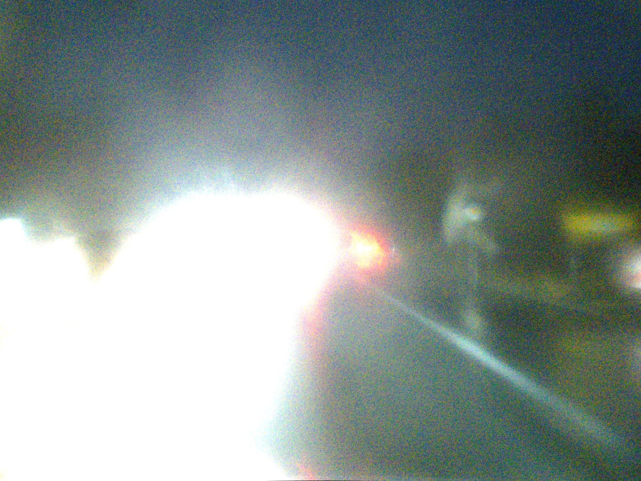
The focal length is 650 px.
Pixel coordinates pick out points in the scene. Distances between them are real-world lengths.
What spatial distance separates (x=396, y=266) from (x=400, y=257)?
2.65 feet

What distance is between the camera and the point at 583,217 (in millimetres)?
18371

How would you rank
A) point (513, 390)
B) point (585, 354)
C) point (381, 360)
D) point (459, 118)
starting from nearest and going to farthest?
point (513, 390) < point (381, 360) < point (585, 354) < point (459, 118)

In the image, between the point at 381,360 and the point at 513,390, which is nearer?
the point at 513,390

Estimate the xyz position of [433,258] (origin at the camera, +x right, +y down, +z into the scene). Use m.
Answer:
(4.74, 0.72, 27.26)

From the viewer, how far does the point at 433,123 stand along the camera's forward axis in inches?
1067

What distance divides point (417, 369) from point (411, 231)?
20.0m

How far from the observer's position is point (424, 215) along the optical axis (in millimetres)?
27339

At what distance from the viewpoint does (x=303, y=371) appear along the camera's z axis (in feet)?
25.0

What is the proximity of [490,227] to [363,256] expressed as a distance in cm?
2415

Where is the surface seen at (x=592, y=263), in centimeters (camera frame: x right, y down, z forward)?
(773, 61, 1842)

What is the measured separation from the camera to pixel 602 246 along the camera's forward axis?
18.4 meters

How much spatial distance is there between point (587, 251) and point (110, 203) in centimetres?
1340

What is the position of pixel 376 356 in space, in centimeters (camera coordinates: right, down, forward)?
(74, 146, 856)

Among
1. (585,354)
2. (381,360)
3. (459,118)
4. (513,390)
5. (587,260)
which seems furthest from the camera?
(459,118)

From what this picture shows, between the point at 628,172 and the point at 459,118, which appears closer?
the point at 628,172

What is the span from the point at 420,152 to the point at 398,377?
68.3 feet

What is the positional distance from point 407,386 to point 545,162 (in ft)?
44.5

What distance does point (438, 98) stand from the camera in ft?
88.1

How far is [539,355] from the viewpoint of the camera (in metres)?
18.5

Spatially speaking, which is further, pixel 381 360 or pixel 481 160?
pixel 481 160

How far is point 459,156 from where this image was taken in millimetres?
27069

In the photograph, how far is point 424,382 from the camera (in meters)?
7.06
